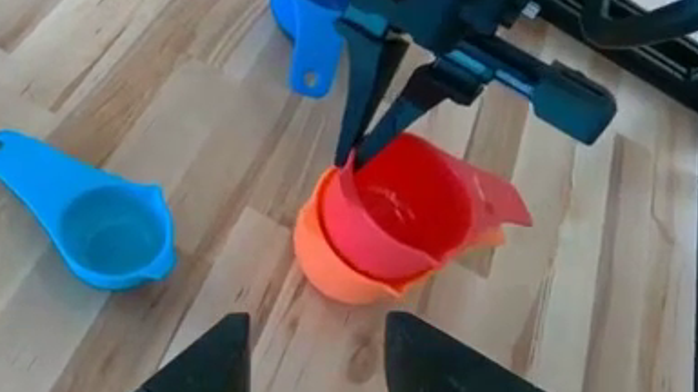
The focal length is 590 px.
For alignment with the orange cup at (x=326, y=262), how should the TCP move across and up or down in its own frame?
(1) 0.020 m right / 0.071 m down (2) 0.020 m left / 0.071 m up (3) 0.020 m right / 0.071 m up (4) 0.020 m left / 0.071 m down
1
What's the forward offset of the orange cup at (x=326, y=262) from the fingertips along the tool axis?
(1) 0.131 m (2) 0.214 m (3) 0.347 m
2
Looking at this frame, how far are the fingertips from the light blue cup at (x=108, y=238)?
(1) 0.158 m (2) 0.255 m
2
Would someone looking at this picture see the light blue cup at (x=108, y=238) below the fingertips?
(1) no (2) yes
1
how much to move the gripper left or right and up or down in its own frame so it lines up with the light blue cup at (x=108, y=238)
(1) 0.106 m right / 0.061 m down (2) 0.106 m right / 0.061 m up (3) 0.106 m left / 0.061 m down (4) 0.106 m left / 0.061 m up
3
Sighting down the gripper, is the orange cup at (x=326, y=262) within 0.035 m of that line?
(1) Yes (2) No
2
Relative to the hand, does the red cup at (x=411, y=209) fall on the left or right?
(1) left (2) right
2
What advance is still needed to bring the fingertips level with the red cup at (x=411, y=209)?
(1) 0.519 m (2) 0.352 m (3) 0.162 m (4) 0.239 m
4
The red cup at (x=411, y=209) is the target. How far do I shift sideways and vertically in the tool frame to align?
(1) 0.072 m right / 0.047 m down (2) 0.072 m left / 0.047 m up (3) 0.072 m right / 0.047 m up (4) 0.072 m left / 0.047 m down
1
